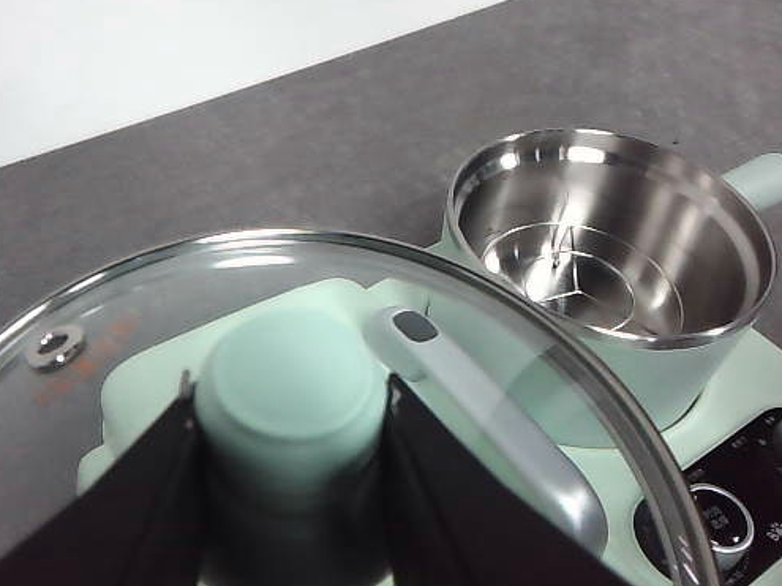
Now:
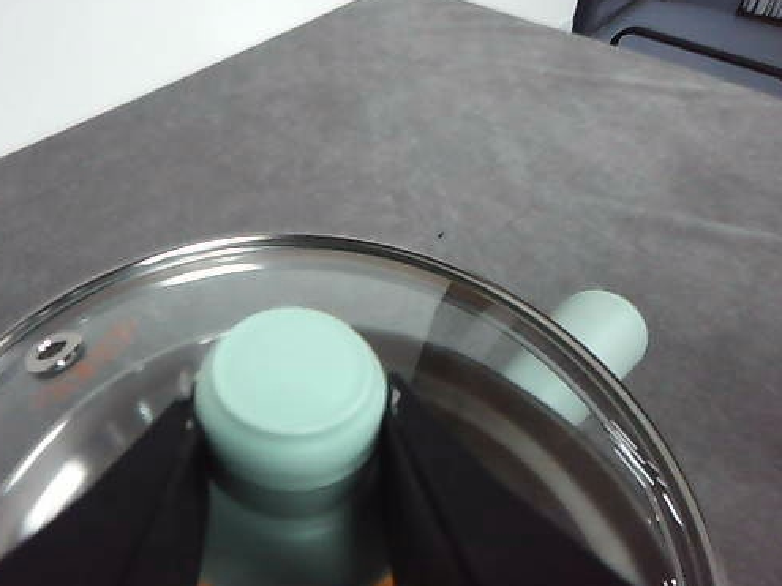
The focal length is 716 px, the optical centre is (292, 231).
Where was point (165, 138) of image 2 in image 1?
[469, 50]
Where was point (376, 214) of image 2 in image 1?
[626, 121]
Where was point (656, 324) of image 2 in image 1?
out of view
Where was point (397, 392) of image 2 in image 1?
on the gripper
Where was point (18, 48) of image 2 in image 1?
out of view
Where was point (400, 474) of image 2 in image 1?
on the gripper
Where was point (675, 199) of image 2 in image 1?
out of view
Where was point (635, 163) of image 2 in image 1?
out of view
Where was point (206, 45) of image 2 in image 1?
out of view
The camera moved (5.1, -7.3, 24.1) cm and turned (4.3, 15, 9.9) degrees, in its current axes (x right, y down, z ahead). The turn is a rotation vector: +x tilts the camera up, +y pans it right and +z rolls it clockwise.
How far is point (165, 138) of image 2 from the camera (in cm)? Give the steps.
In image 1: (469, 50)
Lens distortion: small
Without the rotation = (469, 50) rotated by (-4.3, -15, -9.9) degrees = (250, 99)
Disparity in x = 250 - 165 = 85 px
Pixels from centre = 250 - 292 = -42 px
Depth = (focal length × move right - pixels from centre × move ahead) / disparity = (716 × 5.1 - (-42) × 24.1) / 85 = (3651.6 - (-1012.2)) / 85 = 4663.8 / 85 = 54.9 cm
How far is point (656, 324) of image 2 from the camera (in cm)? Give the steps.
In image 1: out of view, so can't triangulate
Estimated depth ≈ 41.7 cm
